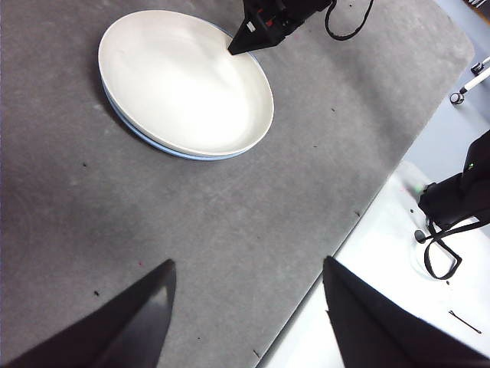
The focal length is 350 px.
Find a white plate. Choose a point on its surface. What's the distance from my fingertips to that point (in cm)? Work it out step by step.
Where the fingertips would meet: at (253, 268), depth ≈ 12.3 cm
White plate: at (200, 100), depth ≈ 42.2 cm
Ahead = object depth - fingertip depth = 42.2 - 12.3 = 29.9 cm
Right of the fingertips ≈ -6.2 cm
Down from the fingertips ≈ -13.2 cm
Total distance = sqrt(ahead^2 + right^2 + down^2) = sqrt(29.9^2 + (-6.2)^2 + (-13.2)^2) = 33.3 cm
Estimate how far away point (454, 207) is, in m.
0.475
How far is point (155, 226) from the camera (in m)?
0.345
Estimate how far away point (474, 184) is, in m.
0.447
